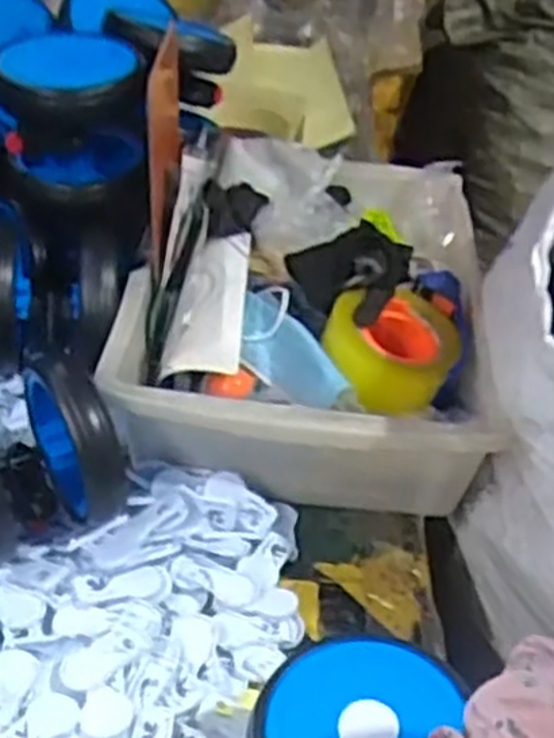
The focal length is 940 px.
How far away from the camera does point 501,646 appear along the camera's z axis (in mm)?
820

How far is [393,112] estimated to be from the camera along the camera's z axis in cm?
244.3

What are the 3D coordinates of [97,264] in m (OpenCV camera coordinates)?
(-0.160, -0.093, 0.857)

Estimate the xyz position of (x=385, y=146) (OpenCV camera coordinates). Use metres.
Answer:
(0.304, -0.614, 2.641)

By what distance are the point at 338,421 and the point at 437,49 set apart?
170.9 centimetres

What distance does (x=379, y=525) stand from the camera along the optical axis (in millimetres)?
803

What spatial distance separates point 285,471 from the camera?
79.9cm

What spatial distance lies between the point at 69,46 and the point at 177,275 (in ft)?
0.72

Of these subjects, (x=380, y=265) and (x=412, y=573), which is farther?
(x=380, y=265)

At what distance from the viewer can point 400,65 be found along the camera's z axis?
198.8 cm

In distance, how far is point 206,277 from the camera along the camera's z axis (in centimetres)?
88.4

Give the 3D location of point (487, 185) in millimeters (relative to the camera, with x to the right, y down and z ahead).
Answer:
(480, -416, 2154)

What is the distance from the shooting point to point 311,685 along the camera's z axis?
0.53 m

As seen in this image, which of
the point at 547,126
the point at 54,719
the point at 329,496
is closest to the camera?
the point at 54,719

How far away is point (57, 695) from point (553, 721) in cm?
38.0

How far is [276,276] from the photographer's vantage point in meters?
0.96

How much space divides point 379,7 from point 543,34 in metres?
0.37

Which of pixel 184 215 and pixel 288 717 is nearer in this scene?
pixel 288 717

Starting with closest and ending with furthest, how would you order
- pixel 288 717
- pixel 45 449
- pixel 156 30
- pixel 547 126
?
pixel 288 717 < pixel 45 449 < pixel 156 30 < pixel 547 126

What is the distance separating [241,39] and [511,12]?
793 mm

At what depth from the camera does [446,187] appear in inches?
40.90

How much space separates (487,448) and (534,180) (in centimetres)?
148.3

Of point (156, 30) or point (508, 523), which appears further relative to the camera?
point (156, 30)
